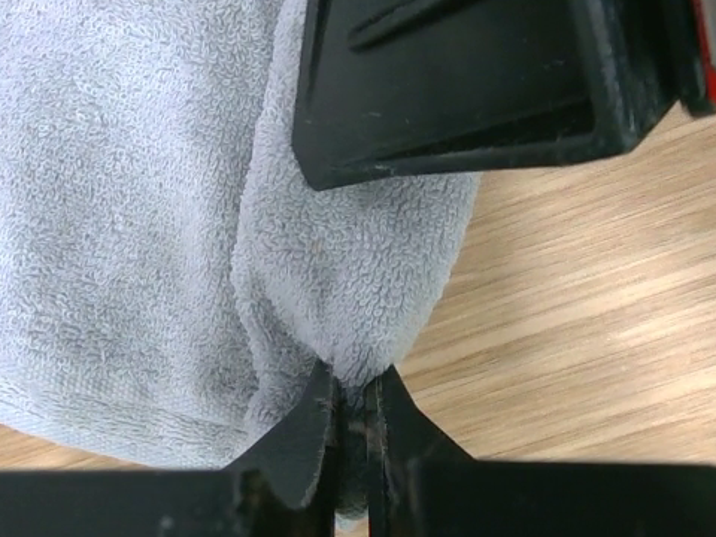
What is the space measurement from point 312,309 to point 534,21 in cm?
7.5

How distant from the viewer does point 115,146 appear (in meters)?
0.149

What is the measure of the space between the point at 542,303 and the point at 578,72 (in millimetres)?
86

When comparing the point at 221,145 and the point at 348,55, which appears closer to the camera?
the point at 348,55

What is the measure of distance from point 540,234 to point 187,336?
0.094 metres

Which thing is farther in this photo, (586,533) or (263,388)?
(263,388)

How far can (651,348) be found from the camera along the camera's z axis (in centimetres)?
14.8

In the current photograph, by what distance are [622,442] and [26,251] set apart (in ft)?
0.527

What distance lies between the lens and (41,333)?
0.484 ft

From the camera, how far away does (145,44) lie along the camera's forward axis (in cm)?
14.7

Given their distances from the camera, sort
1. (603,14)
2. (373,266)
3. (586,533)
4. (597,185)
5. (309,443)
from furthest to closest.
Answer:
1. (597,185)
2. (373,266)
3. (309,443)
4. (603,14)
5. (586,533)

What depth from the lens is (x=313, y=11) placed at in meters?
0.108

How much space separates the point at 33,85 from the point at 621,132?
0.141 metres

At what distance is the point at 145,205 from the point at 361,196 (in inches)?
2.23

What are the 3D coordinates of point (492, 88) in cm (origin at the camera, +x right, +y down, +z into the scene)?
(2.0, -2.6, 8.7)

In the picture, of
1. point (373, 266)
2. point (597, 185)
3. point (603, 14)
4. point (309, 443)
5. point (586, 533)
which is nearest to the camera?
point (586, 533)

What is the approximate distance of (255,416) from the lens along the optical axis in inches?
5.67

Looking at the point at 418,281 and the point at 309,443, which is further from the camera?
the point at 418,281

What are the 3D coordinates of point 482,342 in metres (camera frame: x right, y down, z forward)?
(0.033, 0.020, 0.153)

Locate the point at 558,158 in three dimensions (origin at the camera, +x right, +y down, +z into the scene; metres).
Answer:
(0.026, -0.014, 0.075)

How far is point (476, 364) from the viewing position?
15.4cm

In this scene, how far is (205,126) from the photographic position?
0.146 metres

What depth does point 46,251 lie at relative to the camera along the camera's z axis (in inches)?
5.81
